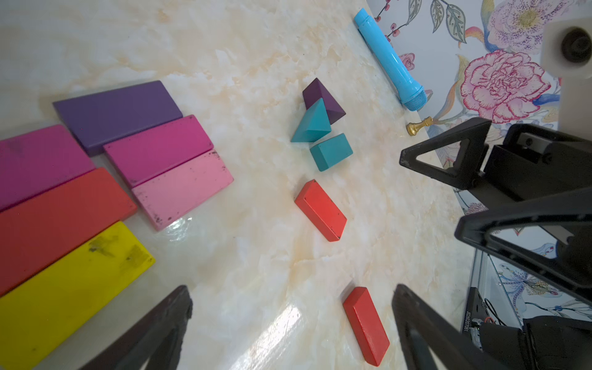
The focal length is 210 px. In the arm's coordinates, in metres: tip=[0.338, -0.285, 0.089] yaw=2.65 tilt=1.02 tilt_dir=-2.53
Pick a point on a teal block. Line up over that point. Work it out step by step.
Teal block: pixel (330, 152)
Where the gripper would land: (229, 288)
Offset right in the image ≈ 0.101 m
Offset up in the image ≈ 0.135 m
Image right, in the arm's axes = (cos(yaw), sin(yaw)) = (cos(2.65), sin(2.65)) = (-0.882, 0.472)
Image up, in the arm's axes = (-sin(yaw), cos(yaw)) = (-0.472, -0.882)
Move = offset right × image right + offset up × image up = 0.101 × (-0.882, 0.472) + 0.135 × (-0.472, -0.882) = (-0.153, -0.071) m
Target = tip + move = (0.338, -0.285) + (-0.153, -0.071) = (0.185, -0.356) m
Length of the move = √((-0.153)² + (-0.071)²) = 0.169 m
Lined up already (within 0.02 m)? 0.169 ≥ 0.02, so no
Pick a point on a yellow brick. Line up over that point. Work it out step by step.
Yellow brick: pixel (48, 307)
Where the gripper would land: (229, 288)
Offset right in the image ≈ -0.089 m
Offset up in the image ≈ -0.005 m
Image right, in the arm's axes = (cos(yaw), sin(yaw)) = (cos(2.65), sin(2.65)) = (-0.882, 0.472)
Image up, in the arm's axes = (-sin(yaw), cos(yaw)) = (-0.472, -0.882)
Move = offset right × image right + offset up × image up = -0.089 × (-0.882, 0.472) + (-0.005) × (-0.472, -0.882) = (0.081, -0.038) m
Target = tip + move = (0.338, -0.285) + (0.081, -0.038) = (0.419, -0.323) m
Length of the move = √(0.081² + (-0.038)²) = 0.089 m
Lined up already (within 0.02 m)? 0.089 ≥ 0.02, so no
